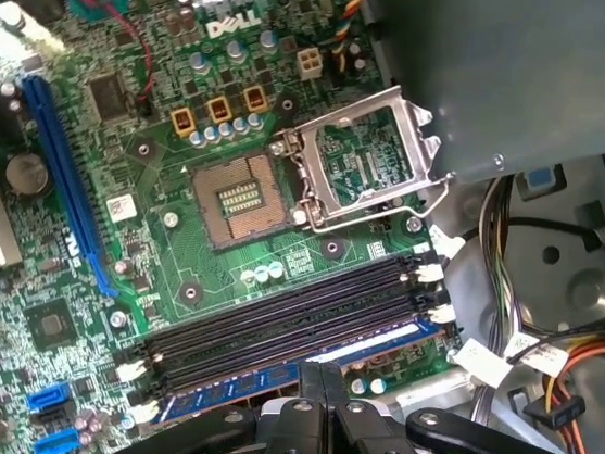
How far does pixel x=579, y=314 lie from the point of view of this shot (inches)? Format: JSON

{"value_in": 9.4}

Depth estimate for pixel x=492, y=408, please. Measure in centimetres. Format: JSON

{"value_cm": 20.0}

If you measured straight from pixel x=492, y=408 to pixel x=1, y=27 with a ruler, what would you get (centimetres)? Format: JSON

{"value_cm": 30.0}

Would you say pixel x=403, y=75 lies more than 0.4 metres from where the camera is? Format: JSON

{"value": false}

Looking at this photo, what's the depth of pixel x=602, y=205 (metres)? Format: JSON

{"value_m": 0.238}

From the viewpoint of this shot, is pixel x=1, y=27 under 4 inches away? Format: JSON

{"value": false}

